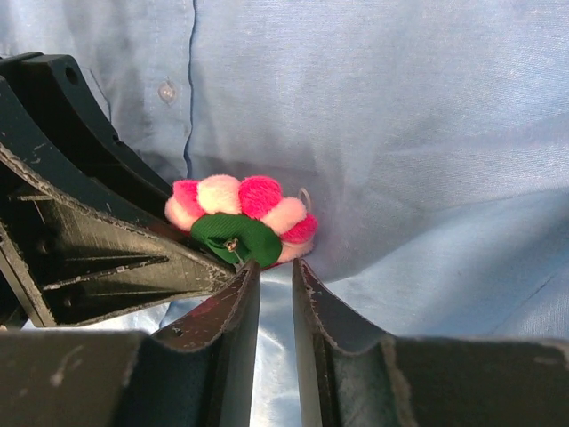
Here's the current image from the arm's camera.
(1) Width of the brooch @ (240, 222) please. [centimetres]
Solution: 3.7 cm
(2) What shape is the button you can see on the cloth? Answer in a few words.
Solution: Round
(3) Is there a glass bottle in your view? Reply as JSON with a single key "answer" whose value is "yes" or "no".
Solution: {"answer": "no"}
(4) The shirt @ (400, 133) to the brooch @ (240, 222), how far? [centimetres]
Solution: 7.4 cm
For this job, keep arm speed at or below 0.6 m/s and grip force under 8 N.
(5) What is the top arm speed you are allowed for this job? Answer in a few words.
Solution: 0.6 m/s
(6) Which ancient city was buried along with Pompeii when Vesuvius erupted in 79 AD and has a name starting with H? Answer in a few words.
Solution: Herculaneum
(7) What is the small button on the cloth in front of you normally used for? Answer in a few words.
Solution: Fastening a garment
